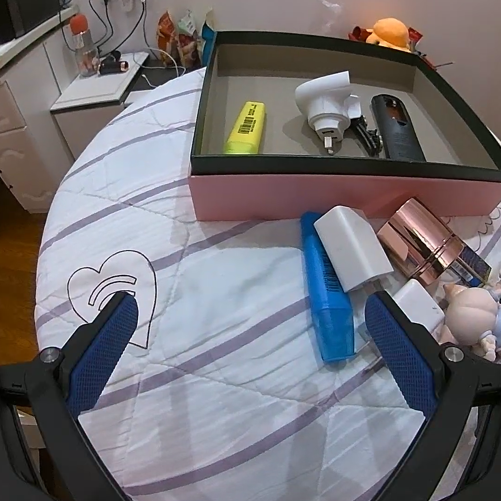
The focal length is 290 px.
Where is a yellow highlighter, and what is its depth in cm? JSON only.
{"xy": [244, 140], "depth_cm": 22.8}
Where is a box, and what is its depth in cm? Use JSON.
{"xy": [466, 173], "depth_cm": 17.3}
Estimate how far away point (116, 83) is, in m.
0.869
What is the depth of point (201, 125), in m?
0.191
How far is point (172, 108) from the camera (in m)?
0.286
